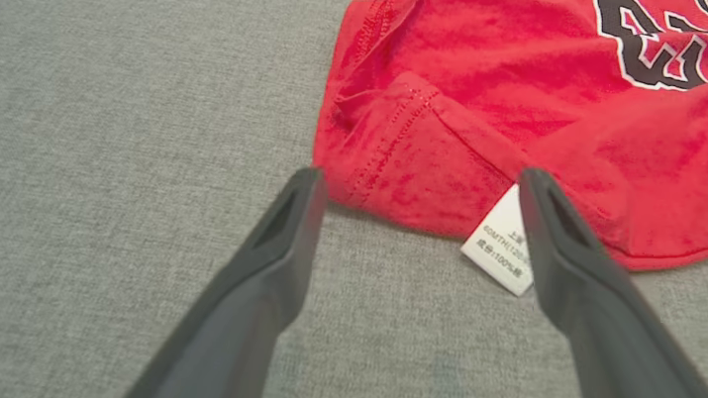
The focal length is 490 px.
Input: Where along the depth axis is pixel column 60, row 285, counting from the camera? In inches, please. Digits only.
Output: 6
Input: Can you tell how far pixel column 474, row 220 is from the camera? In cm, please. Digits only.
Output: 17
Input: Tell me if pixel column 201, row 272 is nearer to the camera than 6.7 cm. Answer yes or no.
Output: no
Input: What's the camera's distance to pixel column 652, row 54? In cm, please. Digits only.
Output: 24
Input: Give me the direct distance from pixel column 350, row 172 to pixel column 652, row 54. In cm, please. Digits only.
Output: 19
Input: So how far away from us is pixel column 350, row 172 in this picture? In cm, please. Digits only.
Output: 17
